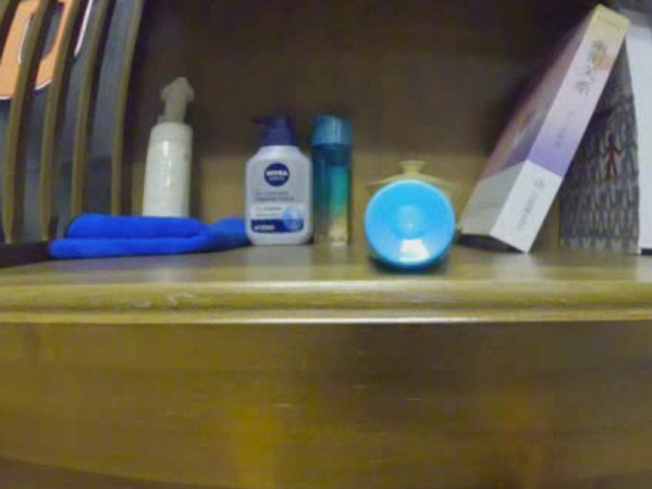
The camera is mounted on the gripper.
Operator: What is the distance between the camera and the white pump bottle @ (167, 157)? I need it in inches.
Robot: Looks like 17.8 inches.
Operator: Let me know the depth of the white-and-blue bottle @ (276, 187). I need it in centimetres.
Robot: About 44.9 centimetres.
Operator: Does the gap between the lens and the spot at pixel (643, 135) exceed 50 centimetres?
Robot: No
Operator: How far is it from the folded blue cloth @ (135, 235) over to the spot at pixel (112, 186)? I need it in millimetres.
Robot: Roughly 155 millimetres.
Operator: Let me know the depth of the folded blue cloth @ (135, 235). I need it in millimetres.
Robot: Depth: 359 millimetres.
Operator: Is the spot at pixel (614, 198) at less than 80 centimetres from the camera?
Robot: Yes
